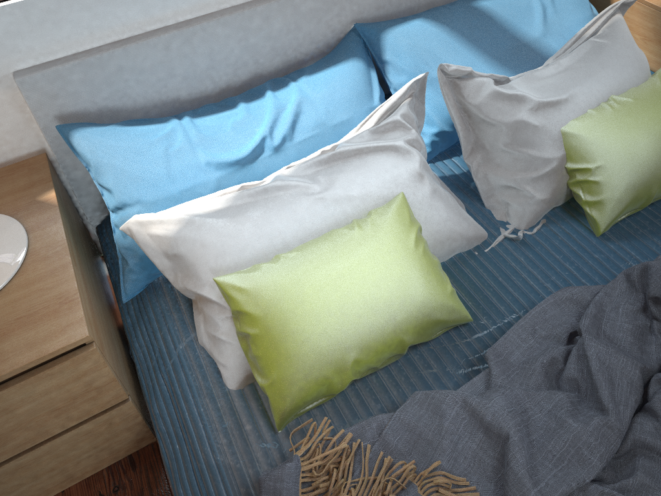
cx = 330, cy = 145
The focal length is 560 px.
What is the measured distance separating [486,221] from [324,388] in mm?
623

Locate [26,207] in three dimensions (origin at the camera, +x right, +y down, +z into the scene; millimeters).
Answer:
(-711, 145, 1319)

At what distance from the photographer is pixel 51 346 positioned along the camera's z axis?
3.43 ft

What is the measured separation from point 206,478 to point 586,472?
0.69 meters

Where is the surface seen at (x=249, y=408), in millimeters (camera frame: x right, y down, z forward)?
(-165, 536, 1150)

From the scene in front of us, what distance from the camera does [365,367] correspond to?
113 cm

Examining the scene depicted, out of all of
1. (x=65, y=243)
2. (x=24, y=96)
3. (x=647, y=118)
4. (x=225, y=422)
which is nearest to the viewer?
(x=225, y=422)

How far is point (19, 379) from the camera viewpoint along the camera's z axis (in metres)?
1.04

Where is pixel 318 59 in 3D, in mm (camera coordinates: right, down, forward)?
(-36, -263, 1712)

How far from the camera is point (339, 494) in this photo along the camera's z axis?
0.98 metres

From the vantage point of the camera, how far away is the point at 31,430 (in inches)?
44.3

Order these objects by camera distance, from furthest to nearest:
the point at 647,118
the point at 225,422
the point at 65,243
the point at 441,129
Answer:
the point at 441,129
the point at 647,118
the point at 65,243
the point at 225,422

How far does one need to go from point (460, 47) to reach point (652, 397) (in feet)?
3.34

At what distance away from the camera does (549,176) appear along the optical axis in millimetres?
1433

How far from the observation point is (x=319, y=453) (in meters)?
1.01

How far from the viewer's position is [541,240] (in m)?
1.42

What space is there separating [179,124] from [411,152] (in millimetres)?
583

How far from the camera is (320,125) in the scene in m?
1.48

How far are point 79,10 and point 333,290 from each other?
88 centimetres

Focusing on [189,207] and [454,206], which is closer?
[189,207]

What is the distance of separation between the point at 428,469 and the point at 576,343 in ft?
1.30

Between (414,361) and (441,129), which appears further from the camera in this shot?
(441,129)

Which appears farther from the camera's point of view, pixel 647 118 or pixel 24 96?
pixel 647 118
